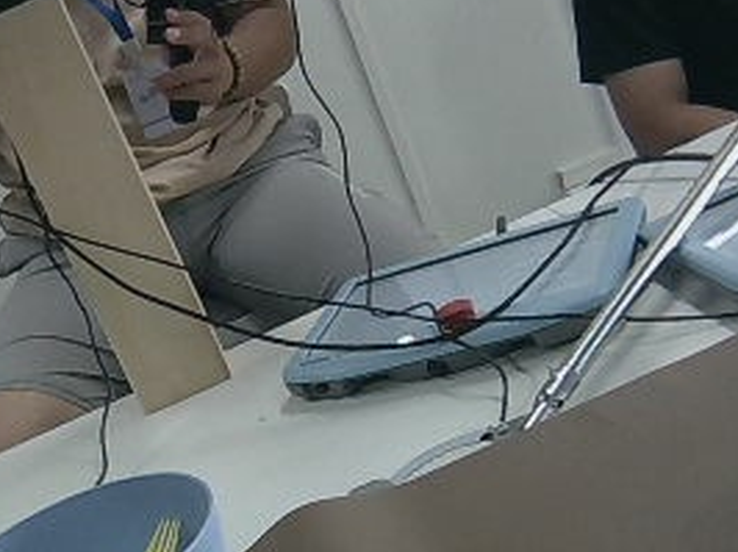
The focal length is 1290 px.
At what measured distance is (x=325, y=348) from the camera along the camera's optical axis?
106.5 cm

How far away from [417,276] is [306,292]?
11.05 inches

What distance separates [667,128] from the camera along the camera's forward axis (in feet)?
5.473

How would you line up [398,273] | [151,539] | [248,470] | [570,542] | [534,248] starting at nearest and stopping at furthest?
1. [570,542]
2. [151,539]
3. [248,470]
4. [534,248]
5. [398,273]

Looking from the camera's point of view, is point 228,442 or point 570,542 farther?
point 228,442

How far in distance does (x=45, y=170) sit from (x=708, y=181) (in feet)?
1.867

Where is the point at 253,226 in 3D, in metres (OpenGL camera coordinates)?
(-0.135, 0.058, -1.514)

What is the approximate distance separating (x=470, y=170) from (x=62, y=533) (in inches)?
74.34

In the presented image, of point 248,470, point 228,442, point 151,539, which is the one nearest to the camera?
point 151,539

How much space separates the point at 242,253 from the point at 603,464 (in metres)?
0.958

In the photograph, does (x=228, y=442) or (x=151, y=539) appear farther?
(x=228, y=442)

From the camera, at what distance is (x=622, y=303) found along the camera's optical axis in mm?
962

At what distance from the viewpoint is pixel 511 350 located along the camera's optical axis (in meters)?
1.013

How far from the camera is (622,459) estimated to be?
596mm

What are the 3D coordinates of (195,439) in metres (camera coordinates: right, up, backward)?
(-0.151, -0.143, -1.115)

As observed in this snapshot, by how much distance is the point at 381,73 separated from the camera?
2535mm

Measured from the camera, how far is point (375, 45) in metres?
2.520

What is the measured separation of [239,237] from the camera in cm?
152.4

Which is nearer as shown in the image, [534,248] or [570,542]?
[570,542]

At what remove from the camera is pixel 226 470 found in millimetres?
1028

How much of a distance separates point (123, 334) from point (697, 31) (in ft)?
2.821

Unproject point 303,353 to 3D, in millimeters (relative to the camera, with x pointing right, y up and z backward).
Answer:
(-57, -68, -1126)

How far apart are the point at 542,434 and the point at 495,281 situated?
477 mm
